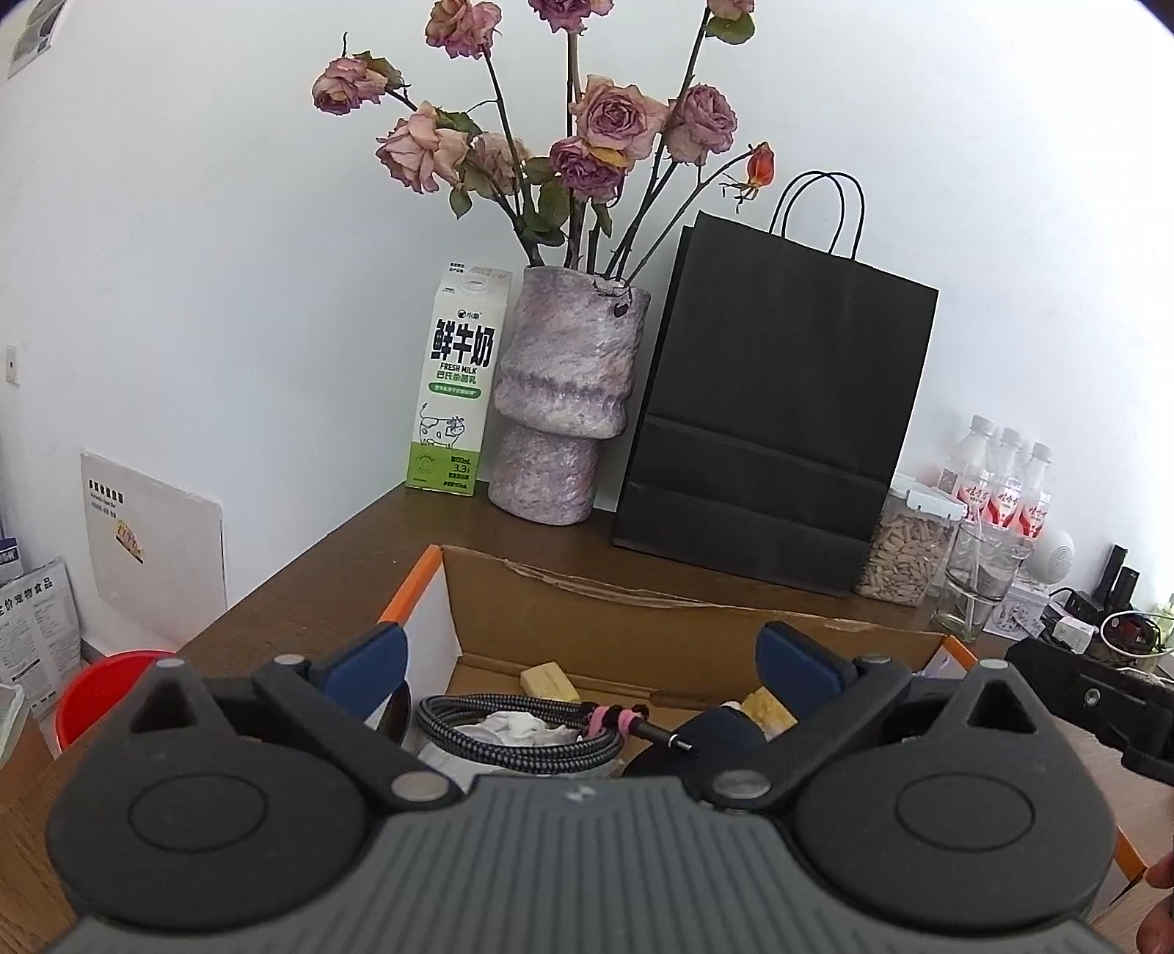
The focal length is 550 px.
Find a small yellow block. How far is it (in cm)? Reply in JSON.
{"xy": [544, 680], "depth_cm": 27.9}
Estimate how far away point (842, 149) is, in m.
0.490
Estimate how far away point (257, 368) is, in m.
0.639
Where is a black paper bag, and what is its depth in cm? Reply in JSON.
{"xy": [789, 359], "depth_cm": 47.2}
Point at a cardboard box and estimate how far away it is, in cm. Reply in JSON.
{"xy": [478, 617], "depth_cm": 28.9}
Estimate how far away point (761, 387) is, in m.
0.480
